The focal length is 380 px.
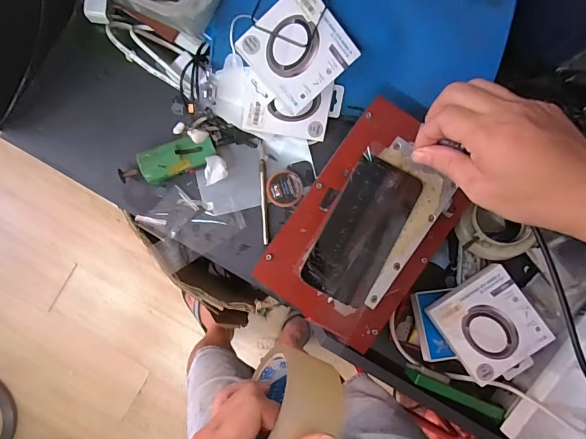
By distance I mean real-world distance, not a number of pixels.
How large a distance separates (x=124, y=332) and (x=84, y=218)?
0.409 m

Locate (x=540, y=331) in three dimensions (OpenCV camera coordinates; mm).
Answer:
(292, 132, 467)

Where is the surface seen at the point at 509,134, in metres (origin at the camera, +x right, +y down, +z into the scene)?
(0.151, -0.060, 0.276)

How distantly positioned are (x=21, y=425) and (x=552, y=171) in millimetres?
1617

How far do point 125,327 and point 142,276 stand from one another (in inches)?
7.11

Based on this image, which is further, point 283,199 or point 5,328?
point 5,328

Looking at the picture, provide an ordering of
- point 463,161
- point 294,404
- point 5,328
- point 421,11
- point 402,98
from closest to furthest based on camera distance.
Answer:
point 294,404 < point 463,161 < point 421,11 < point 402,98 < point 5,328

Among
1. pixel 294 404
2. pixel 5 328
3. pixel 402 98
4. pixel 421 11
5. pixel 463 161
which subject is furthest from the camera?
pixel 5 328

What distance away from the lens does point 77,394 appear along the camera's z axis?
1.232 m

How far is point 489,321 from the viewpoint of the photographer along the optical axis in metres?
0.467

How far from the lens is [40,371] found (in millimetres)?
1222

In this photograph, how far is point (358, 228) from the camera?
0.385 m

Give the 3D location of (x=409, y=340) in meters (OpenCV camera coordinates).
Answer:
(0.153, 0.161, 0.514)

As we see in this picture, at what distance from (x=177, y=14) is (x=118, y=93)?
15.3 cm

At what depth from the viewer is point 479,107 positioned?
0.297 metres

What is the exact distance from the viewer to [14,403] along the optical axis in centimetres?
123.9

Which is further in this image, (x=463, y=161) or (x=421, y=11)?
(x=421, y=11)

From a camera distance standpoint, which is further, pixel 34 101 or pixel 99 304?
pixel 99 304

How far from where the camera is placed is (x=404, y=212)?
15.36 inches

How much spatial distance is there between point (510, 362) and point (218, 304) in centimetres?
70.1

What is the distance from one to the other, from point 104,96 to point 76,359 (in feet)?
3.555

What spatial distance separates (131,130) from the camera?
0.514 meters

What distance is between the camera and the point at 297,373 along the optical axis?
30.5 centimetres
